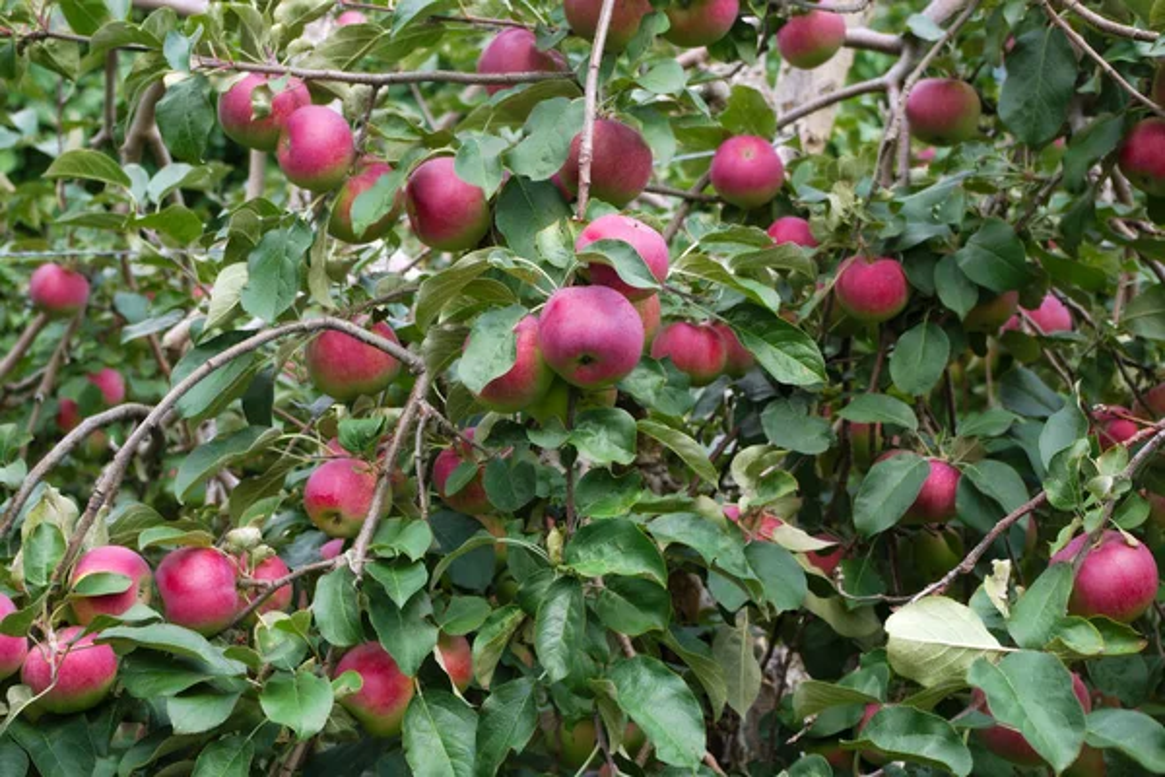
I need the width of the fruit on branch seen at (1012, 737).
8 centimetres

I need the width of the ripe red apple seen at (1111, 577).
7 centimetres

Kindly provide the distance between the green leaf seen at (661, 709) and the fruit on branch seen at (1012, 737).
29 centimetres

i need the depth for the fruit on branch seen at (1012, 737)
137 centimetres

